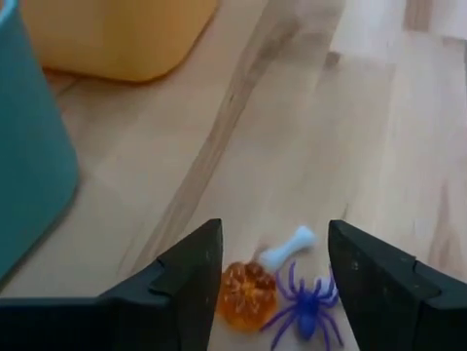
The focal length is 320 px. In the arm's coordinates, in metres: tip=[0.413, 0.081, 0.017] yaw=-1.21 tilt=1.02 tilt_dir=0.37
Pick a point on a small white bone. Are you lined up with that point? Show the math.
Small white bone: at (271, 258)
Going straight down, the gripper lands at: (273, 258)
Gap right in the image ≈ -0.001 m
Gap up in the image ≈ -0.001 m
Image right, in the arm's axes = (cos(yaw), sin(yaw)) = (cos(-1.21), sin(-1.21)) = (0.353, -0.936)
Image up, in the arm's axes = (-sin(yaw), cos(yaw)) = (0.936, 0.353)
Move = gap right × image right + gap up × image up = -0.001 × (0.353, -0.936) + (-0.001) × (0.936, 0.353) = (-0.001, 0.001) m
New position = tip + move = (0.413, 0.081) + (-0.001, 0.001) = (0.412, 0.082) m
Length of the move = √((-0.001)² + 0.001²) = 0.001 m
Lined up (within 0.02 m)? 0.001 < 0.02, so yes
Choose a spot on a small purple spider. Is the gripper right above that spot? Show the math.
Small purple spider: at (306, 311)
Going straight down, the gripper lands at: (273, 258)
Gap right in the image ≈ 0.012 m
Gap up in the image ≈ -0.020 m
Image right, in the arm's axes = (cos(yaw), sin(yaw)) = (cos(-1.21), sin(-1.21)) = (0.353, -0.936)
Image up, in the arm's axes = (-sin(yaw), cos(yaw)) = (0.936, 0.353)
Move = gap right × image right + gap up × image up = 0.012 × (0.353, -0.936) + (-0.020) × (0.936, 0.353) = (-0.014, -0.018) m
New position = tip + move = (0.413, 0.081) + (-0.014, -0.018) = (0.399, 0.063) m
Length of the move = √((-0.014)² + (-0.018)²) = 0.023 m
Lined up (within 0.02 m)? 0.023 ≥ 0.02, so no
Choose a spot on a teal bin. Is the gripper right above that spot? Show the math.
Teal bin: at (6, 171)
Going straight down, the gripper lands at: (273, 258)
Gap right in the image ≈ -0.088 m
Gap up in the image ≈ 0.011 m
Image right, in the arm's axes = (cos(yaw), sin(yaw)) = (cos(-1.21), sin(-1.21)) = (0.353, -0.936)
Image up, in the arm's axes = (-sin(yaw), cos(yaw)) = (0.936, 0.353)
Move = gap right × image right + gap up × image up = -0.088 × (0.353, -0.936) + 0.011 × (0.936, 0.353) = (-0.021, 0.086) m
New position = tip + move = (0.413, 0.081) + (-0.021, 0.086) = (0.392, 0.167) m
Length of the move = √((-0.021)² + 0.086²) = 0.089 m
Lined up (within 0.02 m)? 0.089 ≥ 0.02, so no
